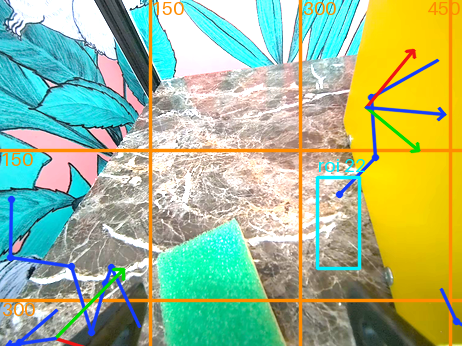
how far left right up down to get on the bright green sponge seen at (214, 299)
0.7 in left and 1.6 in down should do it.

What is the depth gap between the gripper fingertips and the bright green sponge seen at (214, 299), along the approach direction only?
The bright green sponge seen at (214, 299) is 1.0 in ahead.

